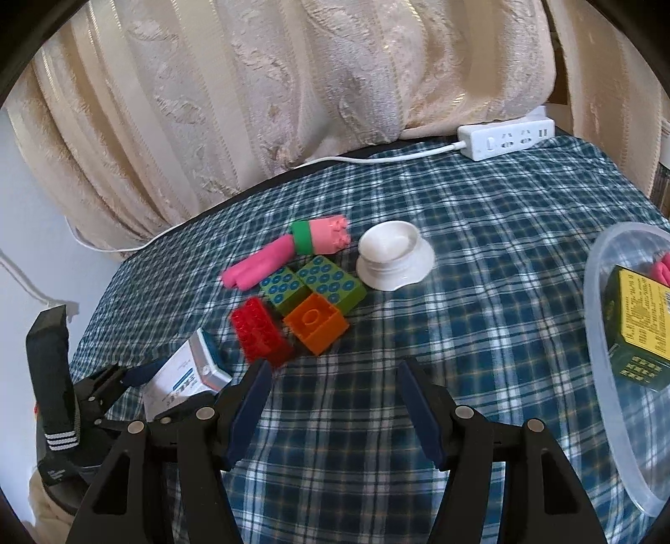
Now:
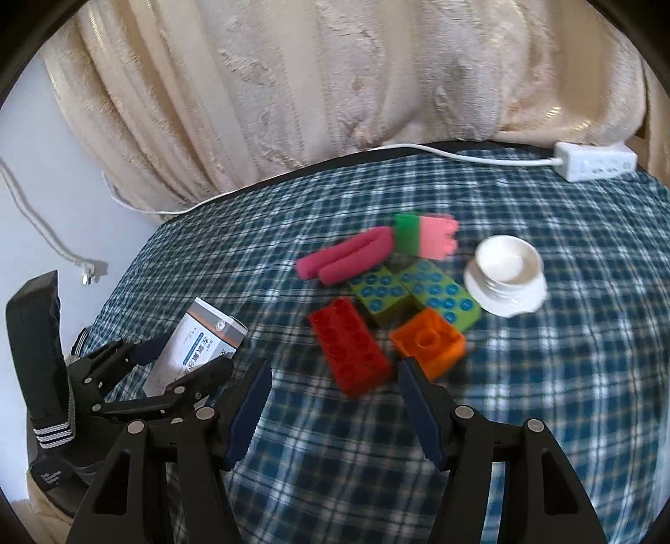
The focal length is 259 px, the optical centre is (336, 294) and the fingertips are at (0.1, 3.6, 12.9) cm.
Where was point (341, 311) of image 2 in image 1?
[252, 308]
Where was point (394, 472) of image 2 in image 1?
[298, 432]
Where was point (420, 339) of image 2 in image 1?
[306, 318]
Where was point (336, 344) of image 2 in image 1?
[247, 335]
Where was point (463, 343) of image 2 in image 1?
[341, 316]
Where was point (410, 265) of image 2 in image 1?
[308, 263]
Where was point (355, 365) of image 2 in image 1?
[259, 347]
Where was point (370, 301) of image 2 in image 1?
[275, 297]
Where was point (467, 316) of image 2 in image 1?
[349, 294]
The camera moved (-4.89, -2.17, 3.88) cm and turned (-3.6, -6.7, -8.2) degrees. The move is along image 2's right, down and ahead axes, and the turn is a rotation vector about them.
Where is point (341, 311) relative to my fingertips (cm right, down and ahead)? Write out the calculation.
Same point in image 1: (252, 308)
Lens distortion: too large to triangulate
Estimated depth ≈ 17.4 cm
Right of the camera = (x − centre x) × depth ÷ focal length = (341 − 336) × 17.4 ÷ 259 = 0.3 cm
Down from the camera = (y − centre y) × depth ÷ focal length = (311 − 294) × 17.4 ÷ 259 = 1.1 cm
From the fingertips = (right, down, depth) − fingertips = (0.3, 1.1, 17.4) − (0.1, 3.6, 12.9) = (0.2, -2.5, 4.5) cm
Is that point where the fingertips would close? no
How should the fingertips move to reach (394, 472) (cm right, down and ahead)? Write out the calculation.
Same point in image 1: (298, 432)
Lens distortion: too large to triangulate
Estimated depth ≈ 11.4 cm
Right of the camera ≈ 3.1 cm
Down from the camera ≈ 9.7 cm
From the fingertips = (right, down, depth) − fingertips = (3.1, 9.7, 11.4) − (0.1, 3.6, 12.9) = (3.0, 6.1, -1.5) cm
Is that point where the fingertips would close? no
